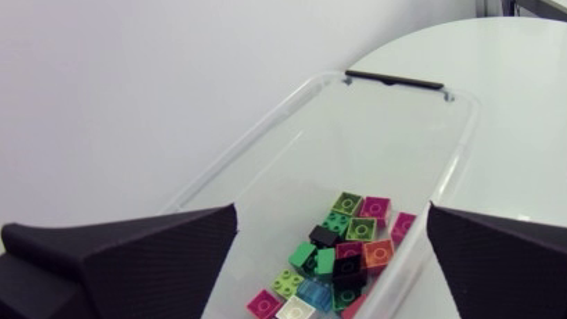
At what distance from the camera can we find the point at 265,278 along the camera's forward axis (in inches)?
12.96

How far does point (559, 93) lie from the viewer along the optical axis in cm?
40.5

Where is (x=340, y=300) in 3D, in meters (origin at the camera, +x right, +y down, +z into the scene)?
(0.054, 0.147, 0.300)

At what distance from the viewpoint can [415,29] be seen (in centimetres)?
87.3

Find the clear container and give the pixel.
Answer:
(264, 138)

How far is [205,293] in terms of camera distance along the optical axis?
8.9 cm

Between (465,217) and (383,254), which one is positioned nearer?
(465,217)

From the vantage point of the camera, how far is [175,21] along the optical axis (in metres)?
0.431

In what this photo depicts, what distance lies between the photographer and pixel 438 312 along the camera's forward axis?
26.8 cm

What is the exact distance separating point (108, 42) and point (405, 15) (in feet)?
2.621

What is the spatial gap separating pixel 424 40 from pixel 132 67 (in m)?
0.670

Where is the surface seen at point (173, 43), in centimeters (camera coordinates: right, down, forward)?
(-17.4, -17.3, 44.3)

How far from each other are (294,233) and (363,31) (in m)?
0.579

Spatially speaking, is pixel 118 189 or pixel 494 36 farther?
pixel 494 36

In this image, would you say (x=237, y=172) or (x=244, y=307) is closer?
(x=237, y=172)

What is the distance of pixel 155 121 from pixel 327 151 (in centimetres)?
27.9

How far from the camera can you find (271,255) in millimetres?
331

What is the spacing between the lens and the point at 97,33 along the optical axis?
36.0cm
